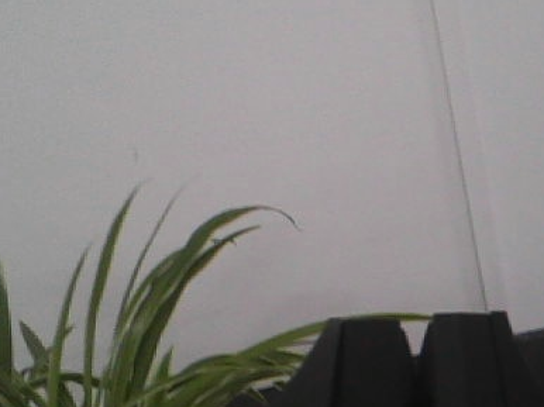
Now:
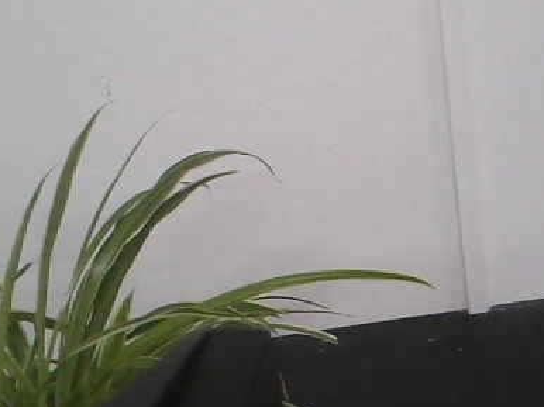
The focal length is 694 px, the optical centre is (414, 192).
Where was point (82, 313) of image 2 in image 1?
[124, 371]
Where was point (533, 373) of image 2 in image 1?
out of view
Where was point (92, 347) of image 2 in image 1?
[136, 403]
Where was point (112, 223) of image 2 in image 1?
[147, 284]
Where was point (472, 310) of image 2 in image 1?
hidden
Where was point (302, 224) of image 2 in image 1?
[326, 271]
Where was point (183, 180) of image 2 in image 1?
[212, 238]
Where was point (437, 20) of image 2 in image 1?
[438, 68]
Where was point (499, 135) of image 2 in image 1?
[507, 171]
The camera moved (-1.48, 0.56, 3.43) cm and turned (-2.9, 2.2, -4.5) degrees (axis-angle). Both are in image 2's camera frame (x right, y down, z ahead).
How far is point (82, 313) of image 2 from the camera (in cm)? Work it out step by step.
Same point in image 1: (124, 371)
Lens distortion: small
Corrected for the turn = (124, 371) rotated by (2.9, -2.2, 4.5) degrees = (84, 312)
Disparity in x = 84 - 82 = 2 px, too small to triangulate
Depth by eye ≈ 48.1 cm
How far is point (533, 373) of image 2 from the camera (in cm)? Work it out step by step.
Same point in image 1: out of view, so can't triangulate
Depth by eye ≈ 73.5 cm
